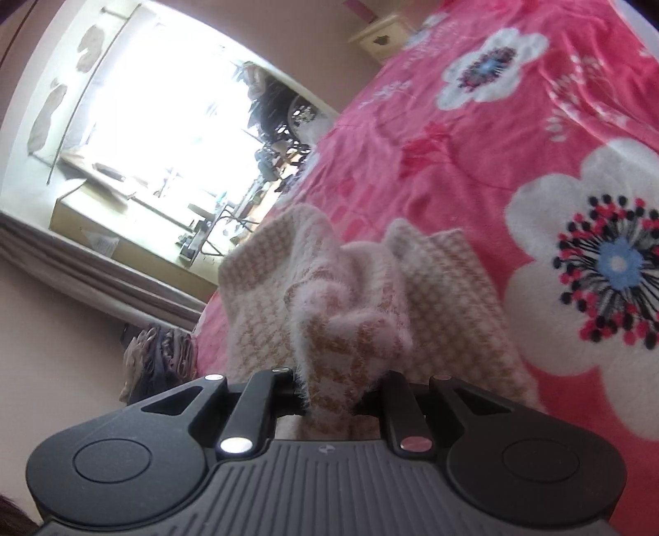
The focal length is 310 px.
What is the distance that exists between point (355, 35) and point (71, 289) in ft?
7.101

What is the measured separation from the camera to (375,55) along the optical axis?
1257 mm

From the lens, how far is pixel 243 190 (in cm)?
321.5

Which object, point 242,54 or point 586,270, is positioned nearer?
point 586,270

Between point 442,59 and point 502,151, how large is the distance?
0.394 m

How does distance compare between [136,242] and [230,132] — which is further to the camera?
[230,132]

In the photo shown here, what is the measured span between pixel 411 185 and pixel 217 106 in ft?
10.615

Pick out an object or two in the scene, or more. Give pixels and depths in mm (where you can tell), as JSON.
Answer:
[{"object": "garment", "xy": [346, 330]}, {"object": "bedside cabinet", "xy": [379, 35], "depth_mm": 1033}, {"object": "bright window", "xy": [164, 103]}]

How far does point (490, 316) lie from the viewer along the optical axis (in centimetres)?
21.8

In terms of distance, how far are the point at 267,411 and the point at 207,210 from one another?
2424mm

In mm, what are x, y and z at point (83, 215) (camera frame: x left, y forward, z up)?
(1830, 1707, 524)

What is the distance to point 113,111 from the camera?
2.230 meters

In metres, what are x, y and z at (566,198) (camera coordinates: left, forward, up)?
(-0.221, 0.215, 0.081)

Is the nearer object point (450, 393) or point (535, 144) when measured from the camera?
point (450, 393)

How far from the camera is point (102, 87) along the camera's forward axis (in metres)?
1.954

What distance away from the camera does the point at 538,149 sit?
258 mm

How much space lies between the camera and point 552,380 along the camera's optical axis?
175 millimetres

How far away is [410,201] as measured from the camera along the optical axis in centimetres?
40.4
